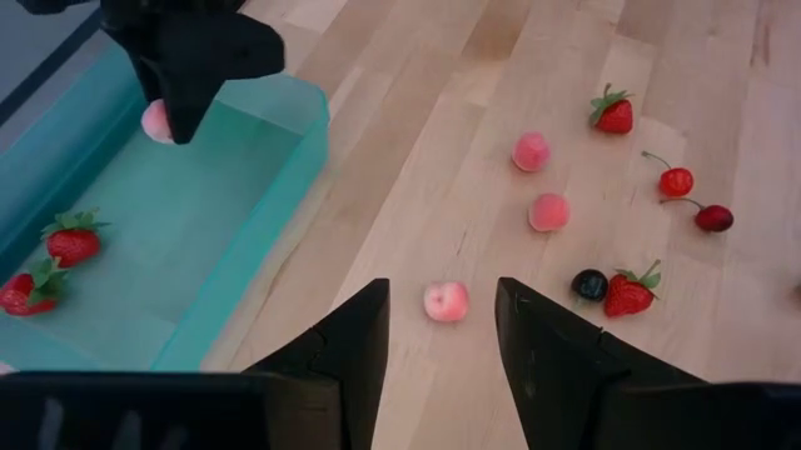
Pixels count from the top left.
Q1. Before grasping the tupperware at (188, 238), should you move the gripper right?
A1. no

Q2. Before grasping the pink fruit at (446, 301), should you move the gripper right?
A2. yes

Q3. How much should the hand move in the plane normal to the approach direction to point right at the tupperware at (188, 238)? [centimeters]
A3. left by 18.8, down by 6.4

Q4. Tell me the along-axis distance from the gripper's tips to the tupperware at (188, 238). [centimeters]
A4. 21.2

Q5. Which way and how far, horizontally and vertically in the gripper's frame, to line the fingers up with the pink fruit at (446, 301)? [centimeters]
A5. right by 2.0, down by 9.4

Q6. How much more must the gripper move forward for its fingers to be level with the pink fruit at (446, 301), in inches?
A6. 6.4

